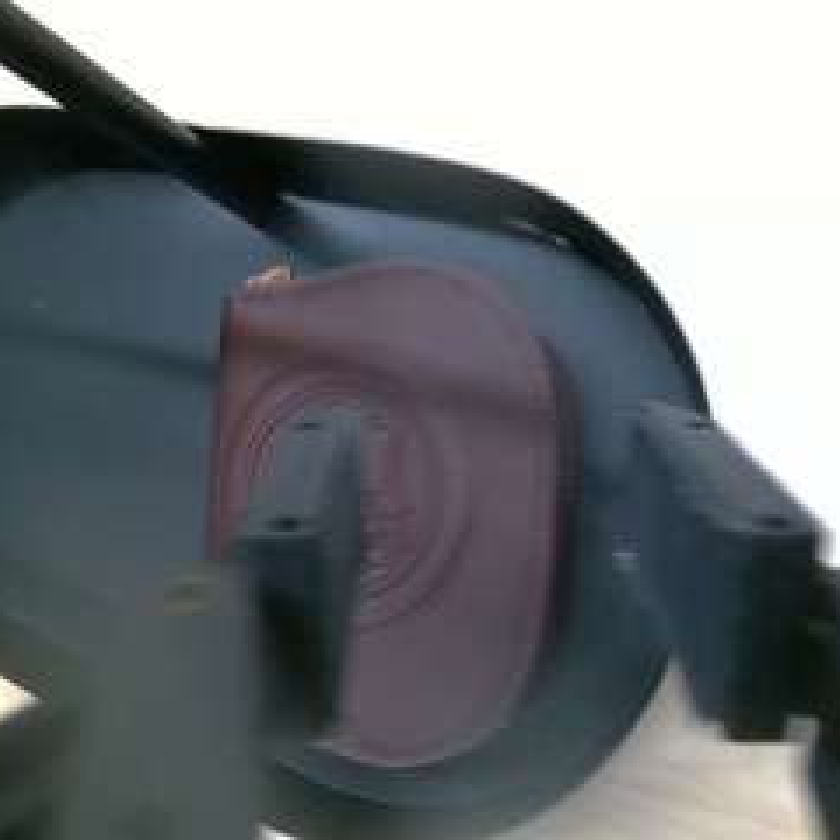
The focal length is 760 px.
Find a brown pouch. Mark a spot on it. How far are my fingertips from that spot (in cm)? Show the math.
Where the fingertips would meet: pixel (488, 478), depth ≈ 11.2 cm
Brown pouch: pixel (397, 341), depth ≈ 16.4 cm
Forward = object depth - fingertip depth = 16.4 - 11.2 = 5.2 cm
Right of the fingertips ≈ -1.6 cm
Down from the fingertips ≈ -2.6 cm
Distance = √(forward² + right² + down²) = √(5.2² + (-1.6)² + (-2.6)²) = 6.0 cm
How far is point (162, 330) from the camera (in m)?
0.23
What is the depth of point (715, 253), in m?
0.18
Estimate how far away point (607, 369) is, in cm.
17.8
